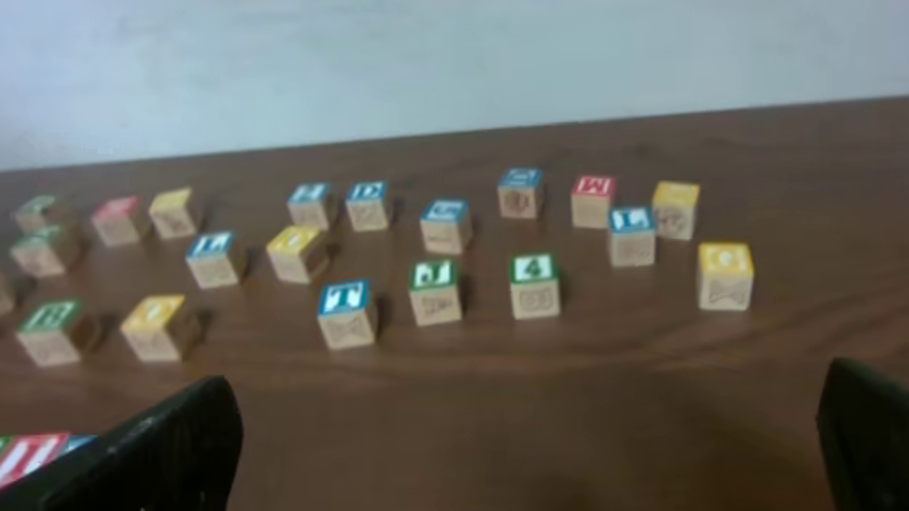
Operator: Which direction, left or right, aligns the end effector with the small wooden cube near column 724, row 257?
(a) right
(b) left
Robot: a
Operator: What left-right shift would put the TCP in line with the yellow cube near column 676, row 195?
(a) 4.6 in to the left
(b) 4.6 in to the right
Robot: b
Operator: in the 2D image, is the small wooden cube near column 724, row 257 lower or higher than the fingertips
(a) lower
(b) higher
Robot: b
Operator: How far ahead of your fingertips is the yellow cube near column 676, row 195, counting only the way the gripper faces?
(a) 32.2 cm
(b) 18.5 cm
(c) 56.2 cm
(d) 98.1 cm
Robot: a
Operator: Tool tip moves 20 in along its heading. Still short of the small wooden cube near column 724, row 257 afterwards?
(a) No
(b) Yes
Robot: a
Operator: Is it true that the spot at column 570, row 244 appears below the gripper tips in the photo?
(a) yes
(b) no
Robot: b
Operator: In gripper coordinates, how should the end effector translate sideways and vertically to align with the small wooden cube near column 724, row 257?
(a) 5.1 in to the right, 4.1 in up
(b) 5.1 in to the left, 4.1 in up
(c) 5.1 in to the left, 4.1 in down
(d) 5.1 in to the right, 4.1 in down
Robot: d
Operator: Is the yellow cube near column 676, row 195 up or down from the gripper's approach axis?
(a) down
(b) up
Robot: a
